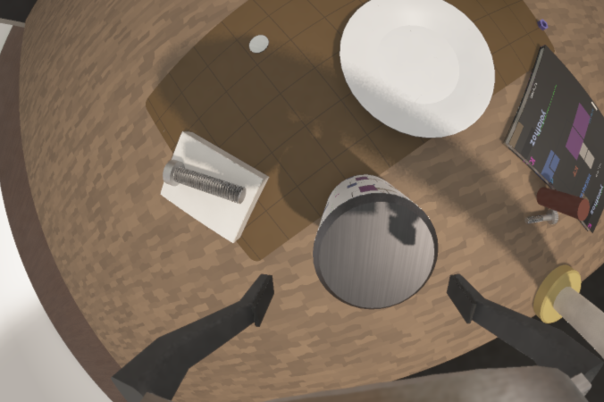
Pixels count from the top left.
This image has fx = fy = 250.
- the book left-right relation to gripper: Right.
- hand-cam up/down offset from the tool axis to the plate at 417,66: 14.1 centimetres up.
- pre-approach end effector alignment for the cylinder at 564,203: 22.4 centimetres to the right / 2.0 centimetres up.
- the bolt at 549,216 depth estimate: 22.7 centimetres.
- finger alignment to the can at 373,245: 0.8 centimetres to the right / 0.6 centimetres up.
- claw alignment to the bolt at 202,182: 13.3 centimetres to the left / 3.2 centimetres up.
- TCP delta to the coin: 9.2 centimetres to the left / 16.8 centimetres up / 14.4 centimetres forward.
